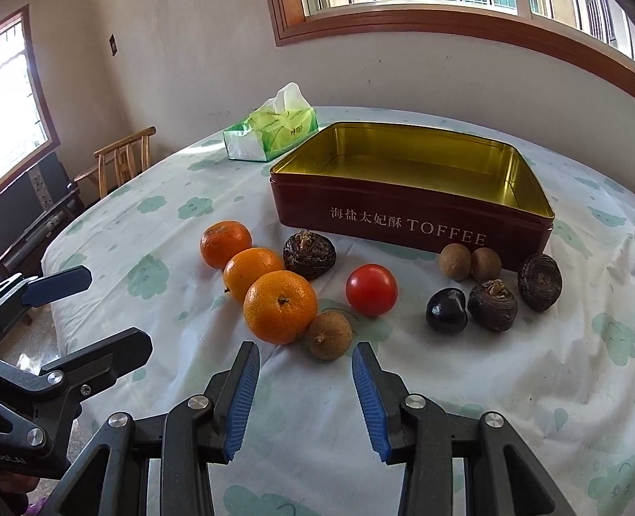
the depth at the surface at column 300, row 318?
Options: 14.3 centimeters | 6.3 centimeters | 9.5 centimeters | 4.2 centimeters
14.3 centimeters
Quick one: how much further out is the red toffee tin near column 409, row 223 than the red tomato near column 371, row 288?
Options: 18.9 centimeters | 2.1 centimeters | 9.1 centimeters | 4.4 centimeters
4.4 centimeters
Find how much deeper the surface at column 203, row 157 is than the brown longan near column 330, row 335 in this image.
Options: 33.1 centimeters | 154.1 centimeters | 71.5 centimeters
33.1 centimeters
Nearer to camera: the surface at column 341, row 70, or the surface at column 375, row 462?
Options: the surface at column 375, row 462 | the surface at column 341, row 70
the surface at column 375, row 462
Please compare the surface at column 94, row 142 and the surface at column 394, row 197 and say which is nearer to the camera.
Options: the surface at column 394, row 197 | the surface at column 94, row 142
the surface at column 394, row 197
